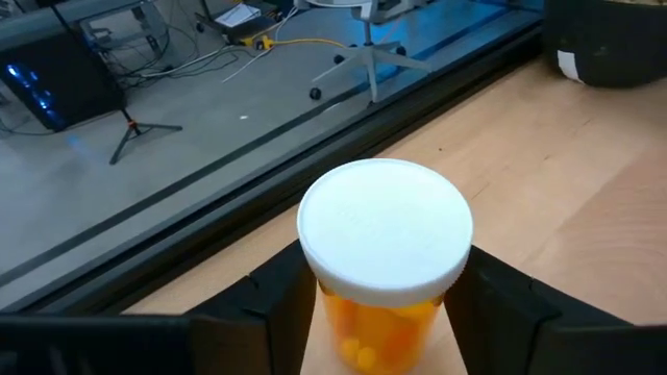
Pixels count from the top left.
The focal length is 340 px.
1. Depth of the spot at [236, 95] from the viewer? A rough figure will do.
~2.02 m
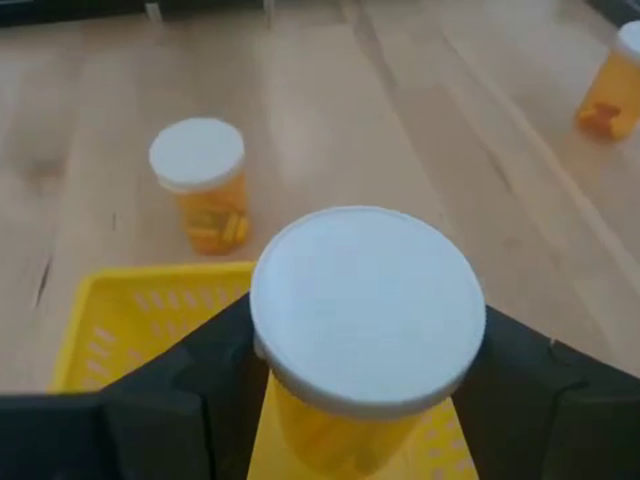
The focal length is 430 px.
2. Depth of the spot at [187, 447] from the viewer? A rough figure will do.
~0.05 m
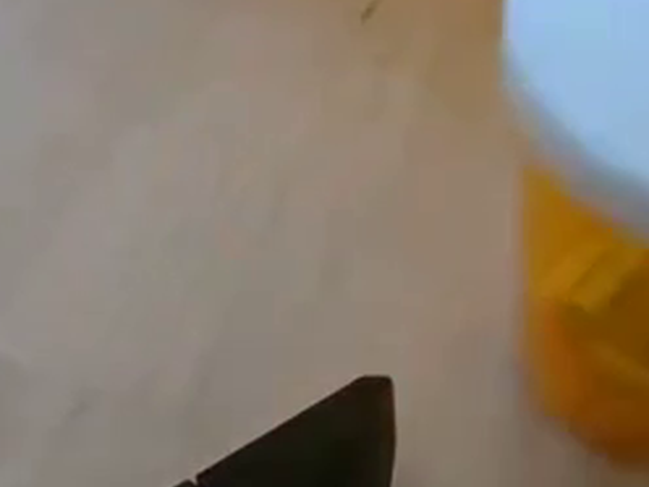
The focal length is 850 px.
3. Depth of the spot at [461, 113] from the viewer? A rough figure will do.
~0.16 m
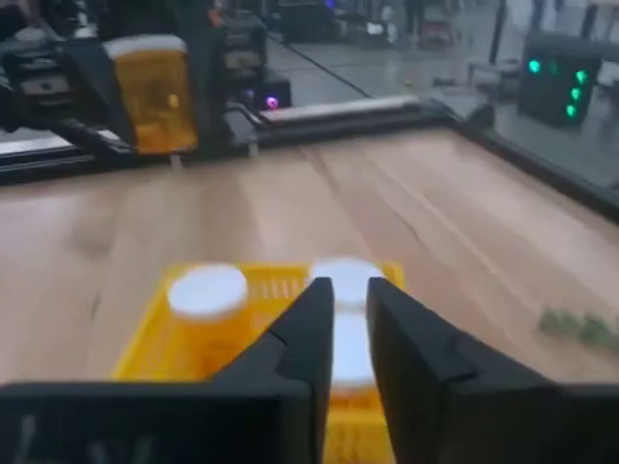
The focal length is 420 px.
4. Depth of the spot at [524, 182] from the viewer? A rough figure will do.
~0.49 m
